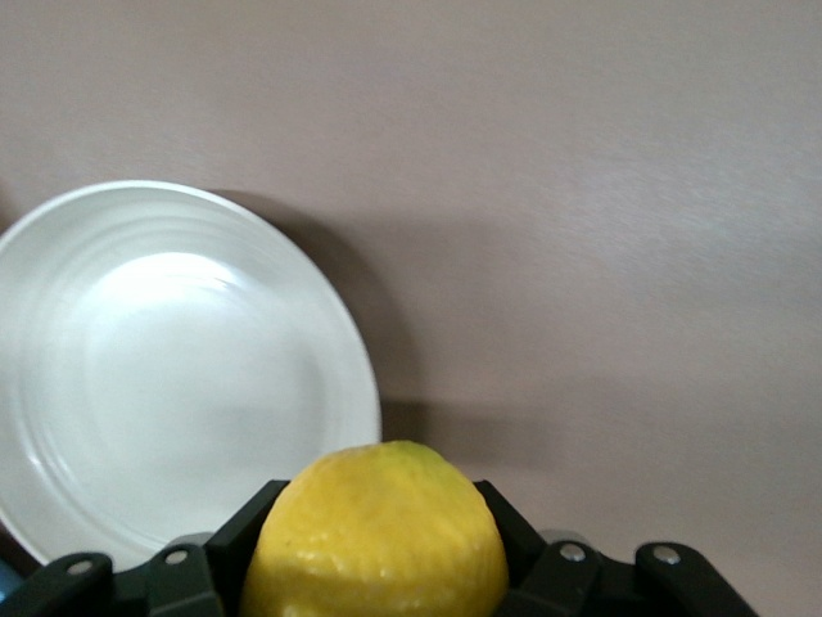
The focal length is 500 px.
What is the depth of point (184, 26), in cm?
21.1
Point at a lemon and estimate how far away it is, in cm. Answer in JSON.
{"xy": [380, 530], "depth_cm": 10.7}
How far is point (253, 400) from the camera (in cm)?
22.9
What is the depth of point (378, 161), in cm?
20.9
